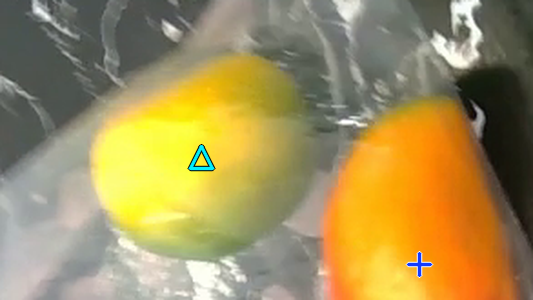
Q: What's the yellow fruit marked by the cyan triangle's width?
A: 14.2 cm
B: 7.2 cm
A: B: 7.2 cm
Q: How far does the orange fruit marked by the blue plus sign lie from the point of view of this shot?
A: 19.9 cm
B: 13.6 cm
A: A: 19.9 cm
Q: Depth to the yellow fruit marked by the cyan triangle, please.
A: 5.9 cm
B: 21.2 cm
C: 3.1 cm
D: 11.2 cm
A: B: 21.2 cm
